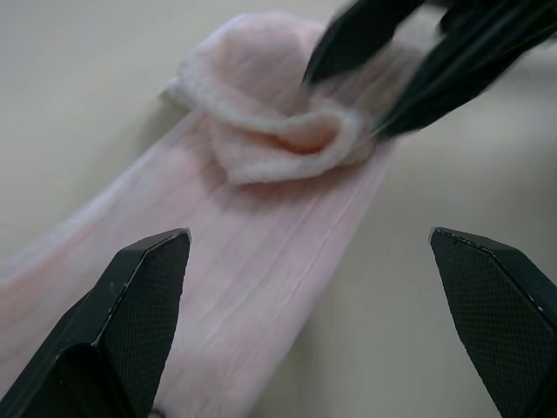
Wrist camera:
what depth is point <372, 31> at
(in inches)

6.2

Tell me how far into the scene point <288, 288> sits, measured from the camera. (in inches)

5.3

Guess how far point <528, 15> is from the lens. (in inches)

4.1

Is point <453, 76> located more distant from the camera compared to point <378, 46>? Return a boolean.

False

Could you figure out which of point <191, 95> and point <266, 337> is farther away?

point <191, 95>

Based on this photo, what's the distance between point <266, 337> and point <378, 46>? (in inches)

5.5

